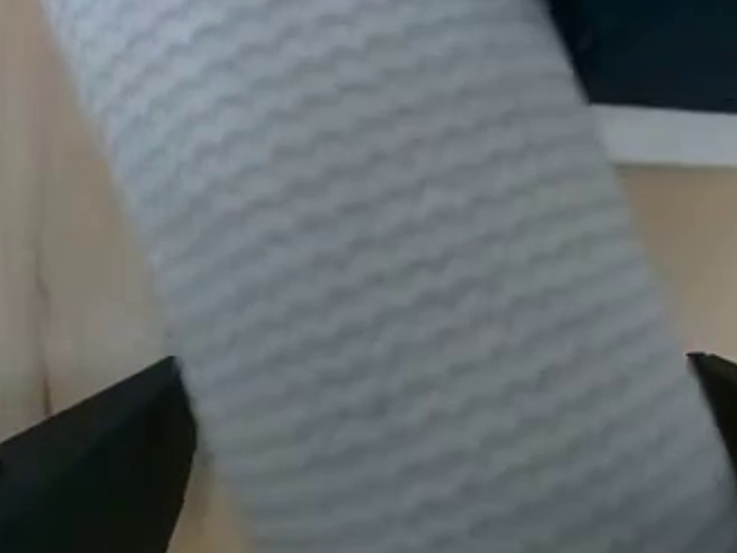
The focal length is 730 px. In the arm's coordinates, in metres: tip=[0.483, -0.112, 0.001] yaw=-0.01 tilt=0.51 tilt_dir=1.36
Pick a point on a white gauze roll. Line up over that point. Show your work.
White gauze roll: pixel (395, 276)
Where the gripper would land: (461, 397)
Error right in the picture ≈ -0.014 m
Error up in the picture ≈ 0.013 m
Picture right, in the arm's axes = (cos(yaw), sin(yaw)) = (cos(-0.01), sin(-0.01)) = (1.000, -0.010)
Picture up, in the arm's axes = (-sin(yaw), cos(yaw)) = (0.010, 1.000)
Move = error right × picture right + error up × picture up = -0.014 × (1.000, -0.010) + 0.013 × (0.010, 1.000) = (-0.014, 0.013) m
New position = tip + move = (0.483, -0.112) + (-0.014, 0.013) = (0.469, -0.099) m
Distance to move = √((-0.014)² + 0.013²) = 0.019 m
Already lined up (within 0.02 m)? 0.019 < 0.02, so yes
